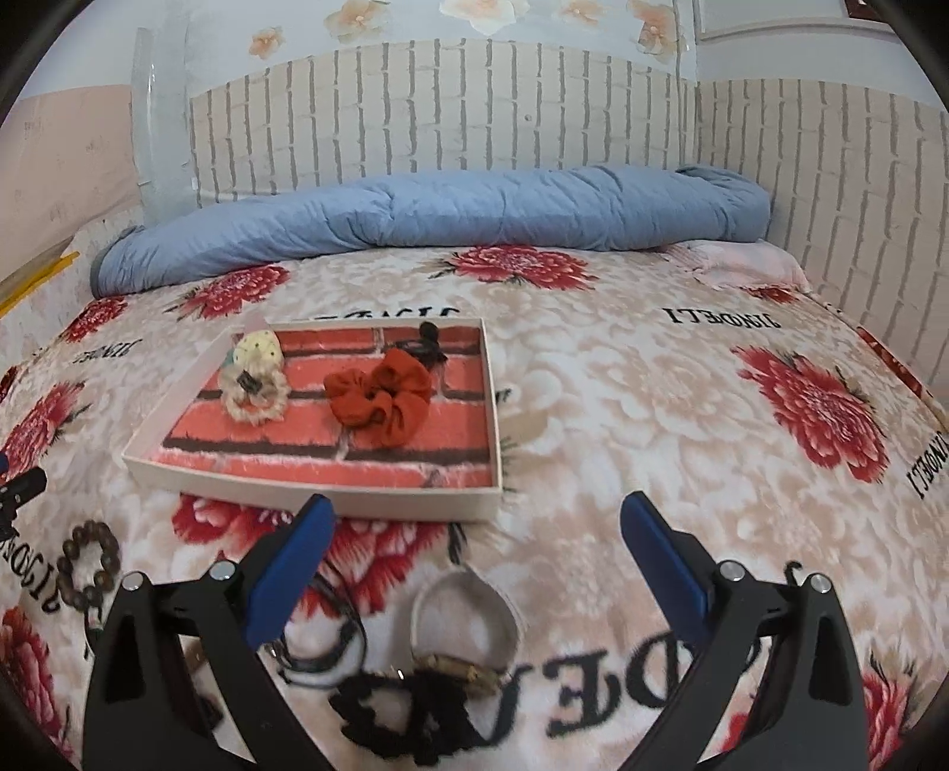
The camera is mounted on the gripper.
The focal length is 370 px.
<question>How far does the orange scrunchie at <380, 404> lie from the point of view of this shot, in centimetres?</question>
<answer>27.6 cm or so.</answer>
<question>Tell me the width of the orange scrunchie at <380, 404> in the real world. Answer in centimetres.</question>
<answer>It's about 8.8 cm across.</answer>
